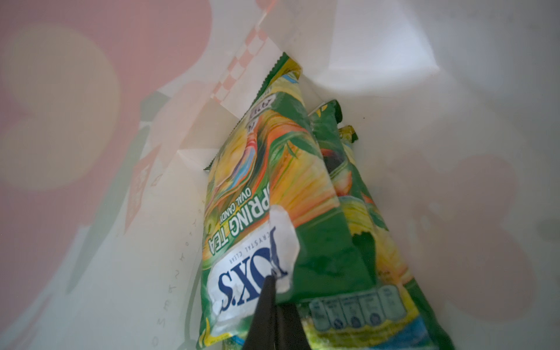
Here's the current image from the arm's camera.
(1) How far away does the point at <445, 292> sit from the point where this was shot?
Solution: roughly 12.2 centimeters
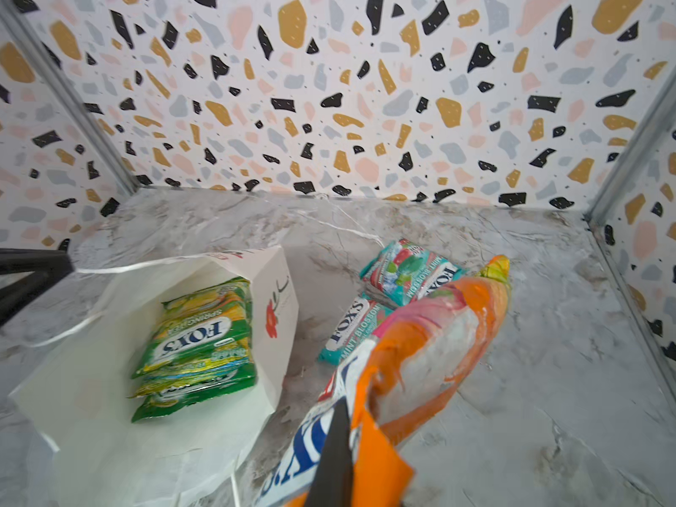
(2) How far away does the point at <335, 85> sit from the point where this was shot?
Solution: roughly 55.5 centimeters
